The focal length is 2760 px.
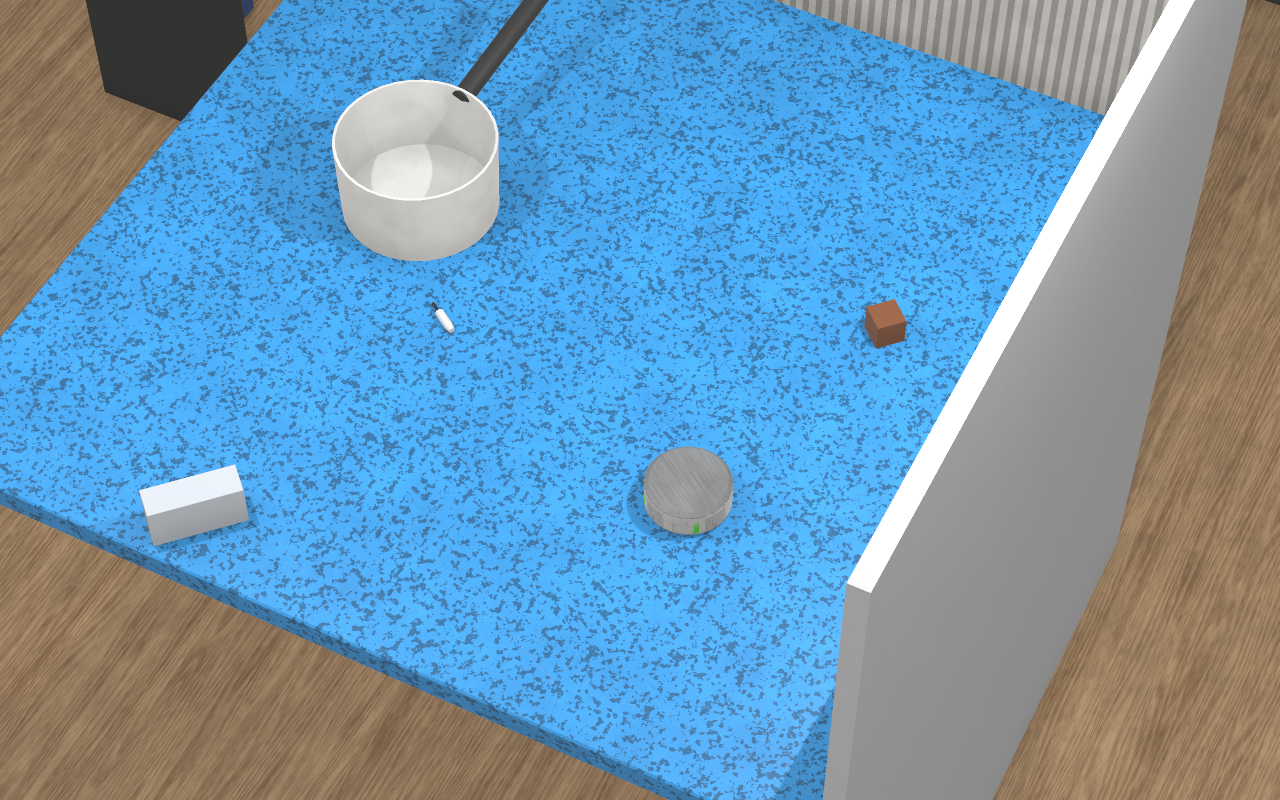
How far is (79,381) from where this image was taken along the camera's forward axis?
274.2 cm

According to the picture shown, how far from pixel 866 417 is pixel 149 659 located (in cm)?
113.5

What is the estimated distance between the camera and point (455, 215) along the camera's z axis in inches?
110.28

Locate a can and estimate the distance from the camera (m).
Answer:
(688, 490), 2.618 m

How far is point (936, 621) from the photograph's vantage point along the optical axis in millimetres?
2414

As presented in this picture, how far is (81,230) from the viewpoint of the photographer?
3.867m

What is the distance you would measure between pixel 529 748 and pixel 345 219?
31.35 inches

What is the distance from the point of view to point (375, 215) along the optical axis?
279.8 centimetres

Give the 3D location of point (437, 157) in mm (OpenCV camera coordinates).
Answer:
(-215, -257, 2926)

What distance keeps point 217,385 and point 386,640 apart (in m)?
0.353

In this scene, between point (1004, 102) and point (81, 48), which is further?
point (81, 48)

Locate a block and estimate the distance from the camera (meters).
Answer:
(194,505), 2.592 meters

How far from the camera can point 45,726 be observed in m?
3.367

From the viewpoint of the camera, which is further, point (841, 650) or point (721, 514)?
point (721, 514)

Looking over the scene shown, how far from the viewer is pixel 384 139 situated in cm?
291.7

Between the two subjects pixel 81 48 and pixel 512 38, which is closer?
pixel 512 38

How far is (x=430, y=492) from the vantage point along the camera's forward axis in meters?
2.659

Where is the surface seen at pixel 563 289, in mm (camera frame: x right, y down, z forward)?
(-78, -113, 2818)

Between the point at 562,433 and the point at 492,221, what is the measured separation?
0.934 feet
